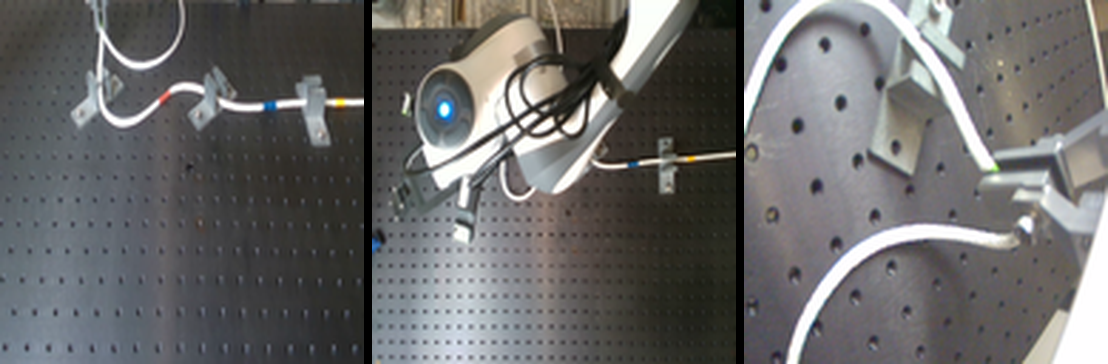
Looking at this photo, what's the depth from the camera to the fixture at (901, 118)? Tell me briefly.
171 mm or so.

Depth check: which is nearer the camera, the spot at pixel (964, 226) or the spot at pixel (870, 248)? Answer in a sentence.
The spot at pixel (870, 248) is closest.

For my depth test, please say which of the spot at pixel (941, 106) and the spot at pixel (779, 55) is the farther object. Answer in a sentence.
That would be the spot at pixel (941, 106).

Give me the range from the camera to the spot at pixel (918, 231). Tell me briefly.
Roughly 168 mm.

